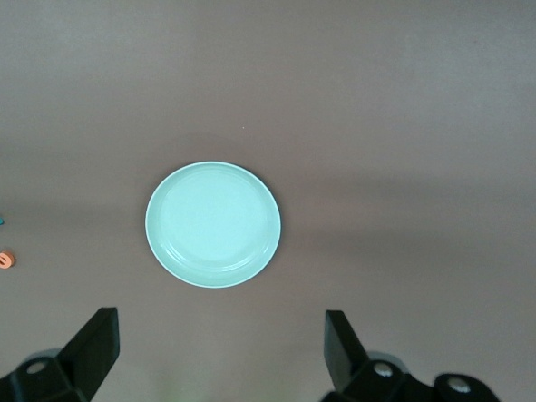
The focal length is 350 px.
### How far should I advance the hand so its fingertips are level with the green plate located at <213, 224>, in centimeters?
Approximately 37.2 centimeters.

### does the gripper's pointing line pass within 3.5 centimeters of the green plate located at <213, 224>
No.

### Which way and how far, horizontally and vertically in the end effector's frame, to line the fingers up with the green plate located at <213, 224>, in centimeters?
3.8 centimeters to the left, 3.6 centimeters down.

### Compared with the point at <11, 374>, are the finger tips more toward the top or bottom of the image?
Top.

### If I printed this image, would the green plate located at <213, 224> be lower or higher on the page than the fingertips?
Higher.

